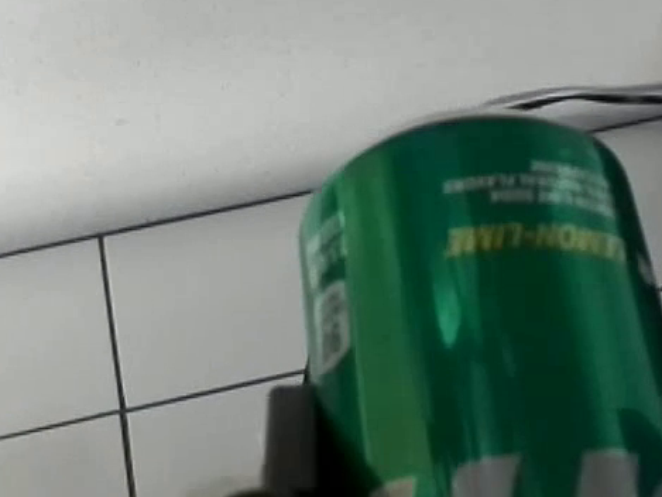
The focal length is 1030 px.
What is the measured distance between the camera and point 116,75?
0.83 m

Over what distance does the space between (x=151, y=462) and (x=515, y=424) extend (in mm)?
671

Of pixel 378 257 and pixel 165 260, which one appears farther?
pixel 165 260

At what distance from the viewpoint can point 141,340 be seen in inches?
33.51

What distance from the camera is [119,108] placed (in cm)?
85.2

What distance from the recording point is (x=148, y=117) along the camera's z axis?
2.840 feet

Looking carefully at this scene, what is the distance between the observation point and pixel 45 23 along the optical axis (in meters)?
0.79

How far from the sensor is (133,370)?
0.83 meters

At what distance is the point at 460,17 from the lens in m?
0.87

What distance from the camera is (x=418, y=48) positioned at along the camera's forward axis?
0.88 m

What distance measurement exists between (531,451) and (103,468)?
683mm

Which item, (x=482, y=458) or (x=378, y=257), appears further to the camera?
(x=378, y=257)

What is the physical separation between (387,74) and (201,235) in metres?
0.22

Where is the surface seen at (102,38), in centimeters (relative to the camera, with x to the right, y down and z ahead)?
(-17.7, -16.1, 80.6)

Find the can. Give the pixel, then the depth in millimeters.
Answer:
(497,311), 138 millimeters

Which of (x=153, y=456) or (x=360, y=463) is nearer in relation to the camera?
(x=360, y=463)

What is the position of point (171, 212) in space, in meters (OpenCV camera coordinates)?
(-0.146, -0.032, 0.941)

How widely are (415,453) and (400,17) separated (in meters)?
0.76
